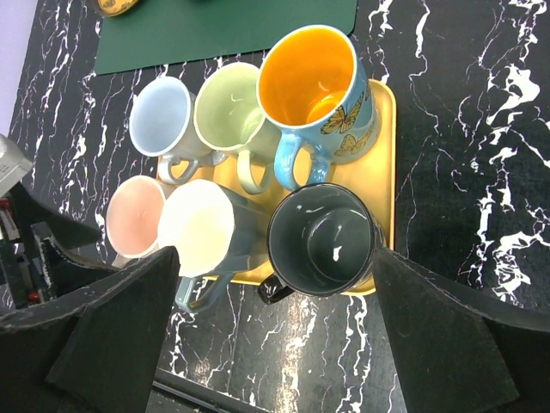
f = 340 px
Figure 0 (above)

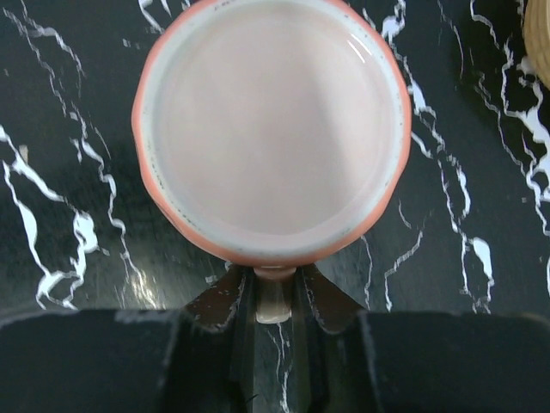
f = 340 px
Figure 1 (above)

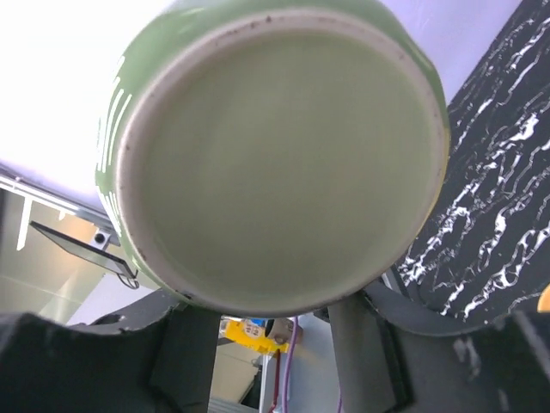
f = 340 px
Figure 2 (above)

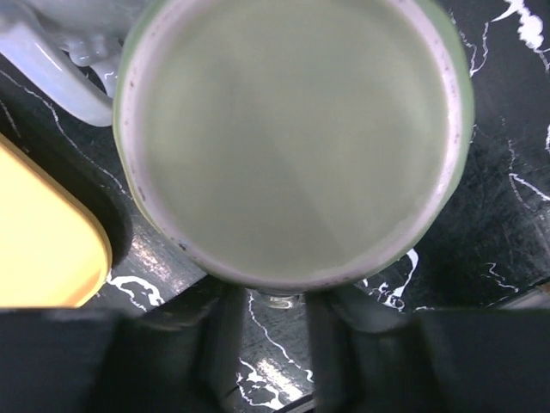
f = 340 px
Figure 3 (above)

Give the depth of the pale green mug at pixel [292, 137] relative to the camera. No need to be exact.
3 inches

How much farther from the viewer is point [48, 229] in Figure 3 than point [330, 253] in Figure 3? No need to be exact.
3 inches

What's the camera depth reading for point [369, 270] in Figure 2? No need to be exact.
4 inches

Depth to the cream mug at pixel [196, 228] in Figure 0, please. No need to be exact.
12 inches

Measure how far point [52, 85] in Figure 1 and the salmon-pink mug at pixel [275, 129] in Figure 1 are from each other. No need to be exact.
6 inches

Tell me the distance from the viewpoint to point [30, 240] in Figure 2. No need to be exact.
103 inches

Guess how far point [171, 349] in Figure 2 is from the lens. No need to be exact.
3 inches

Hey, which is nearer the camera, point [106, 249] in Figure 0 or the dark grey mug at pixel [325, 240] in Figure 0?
the dark grey mug at pixel [325, 240] in Figure 0

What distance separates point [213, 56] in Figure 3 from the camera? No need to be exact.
3 inches

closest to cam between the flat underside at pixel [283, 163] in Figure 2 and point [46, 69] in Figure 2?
the flat underside at pixel [283, 163] in Figure 2

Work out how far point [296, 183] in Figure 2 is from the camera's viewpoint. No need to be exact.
3 inches

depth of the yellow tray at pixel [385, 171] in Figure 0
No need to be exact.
13 inches

